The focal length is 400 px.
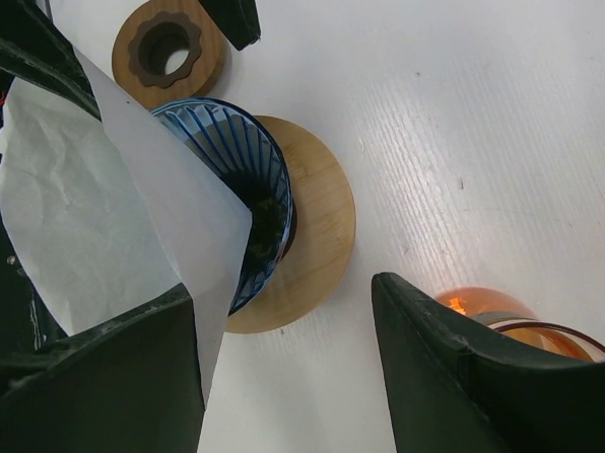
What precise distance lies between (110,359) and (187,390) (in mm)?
43

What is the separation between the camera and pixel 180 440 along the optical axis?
0.10m

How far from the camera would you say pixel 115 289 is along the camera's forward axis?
0.449 ft

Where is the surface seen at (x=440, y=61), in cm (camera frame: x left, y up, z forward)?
(-10.3, 12.4, 29.5)

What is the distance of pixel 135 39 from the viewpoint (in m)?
0.33

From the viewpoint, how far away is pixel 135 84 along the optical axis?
12.80 inches

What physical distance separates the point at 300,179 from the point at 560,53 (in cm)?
21.7

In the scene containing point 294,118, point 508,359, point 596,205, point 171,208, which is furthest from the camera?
point 294,118

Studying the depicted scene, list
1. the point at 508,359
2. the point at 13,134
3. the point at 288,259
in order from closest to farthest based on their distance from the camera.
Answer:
the point at 508,359
the point at 13,134
the point at 288,259

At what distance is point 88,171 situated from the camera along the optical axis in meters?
0.15

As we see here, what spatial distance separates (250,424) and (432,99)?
0.28m

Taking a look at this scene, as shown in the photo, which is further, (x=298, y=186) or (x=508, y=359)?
(x=298, y=186)

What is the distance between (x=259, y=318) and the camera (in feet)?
0.69

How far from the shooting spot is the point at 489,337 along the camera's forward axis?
8.1cm

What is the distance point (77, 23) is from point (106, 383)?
0.43m

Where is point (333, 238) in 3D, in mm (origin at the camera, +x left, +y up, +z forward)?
(-16, -6, 204)

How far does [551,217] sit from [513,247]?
32 millimetres

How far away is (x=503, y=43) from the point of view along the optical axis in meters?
0.29

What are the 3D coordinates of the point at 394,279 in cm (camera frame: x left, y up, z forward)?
(-3.0, -1.7, 12.8)

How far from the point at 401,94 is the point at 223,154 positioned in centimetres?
16.6

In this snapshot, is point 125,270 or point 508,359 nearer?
point 508,359

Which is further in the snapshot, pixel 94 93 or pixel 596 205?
pixel 596 205

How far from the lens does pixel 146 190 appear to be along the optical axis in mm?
107
